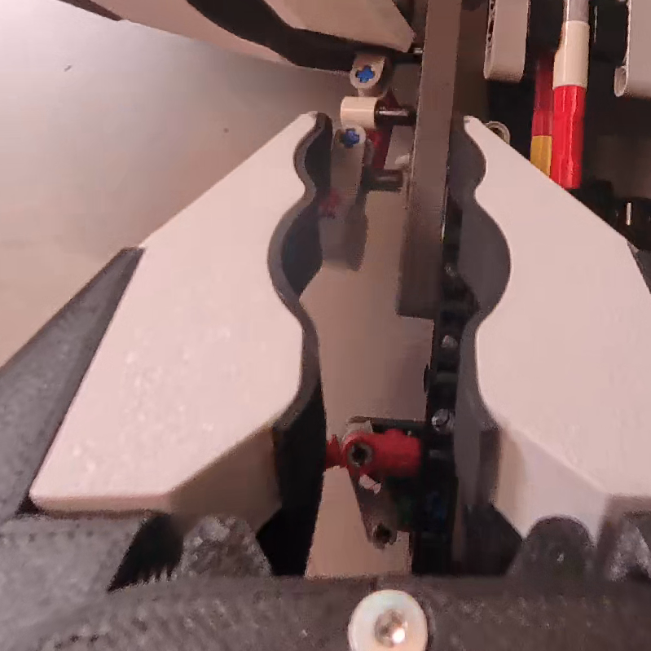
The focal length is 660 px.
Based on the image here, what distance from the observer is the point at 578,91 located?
0.452 feet

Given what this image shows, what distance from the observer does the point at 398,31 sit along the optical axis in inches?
5.32

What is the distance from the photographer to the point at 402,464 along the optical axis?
147mm

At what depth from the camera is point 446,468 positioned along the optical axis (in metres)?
0.145

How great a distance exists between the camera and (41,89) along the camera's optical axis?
215 millimetres

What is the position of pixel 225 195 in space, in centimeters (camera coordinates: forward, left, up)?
(10.6, 1.6, 2.2)

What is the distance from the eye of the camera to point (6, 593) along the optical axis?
0.215 ft

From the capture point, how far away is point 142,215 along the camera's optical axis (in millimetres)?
210

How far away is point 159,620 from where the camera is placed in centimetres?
5.9

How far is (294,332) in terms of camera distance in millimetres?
84

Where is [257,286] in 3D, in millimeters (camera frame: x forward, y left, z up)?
(90, 9, 7)

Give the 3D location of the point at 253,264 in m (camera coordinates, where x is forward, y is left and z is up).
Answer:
(0.094, 0.010, 0.010)
